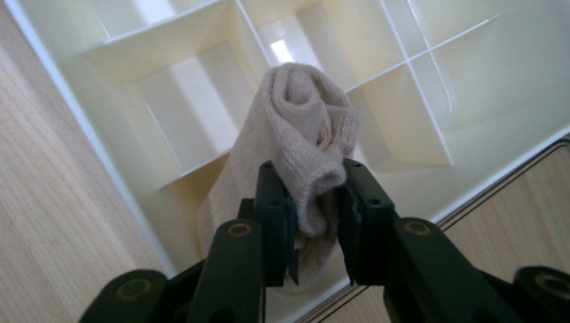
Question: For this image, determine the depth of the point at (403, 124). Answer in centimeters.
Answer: 16.6

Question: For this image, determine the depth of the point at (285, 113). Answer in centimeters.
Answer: 8.4

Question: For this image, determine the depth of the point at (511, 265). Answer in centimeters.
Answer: 21.6

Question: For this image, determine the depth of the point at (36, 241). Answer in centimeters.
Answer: 14.6

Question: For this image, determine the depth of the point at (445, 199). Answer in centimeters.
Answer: 12.0

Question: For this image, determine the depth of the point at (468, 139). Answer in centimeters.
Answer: 17.3

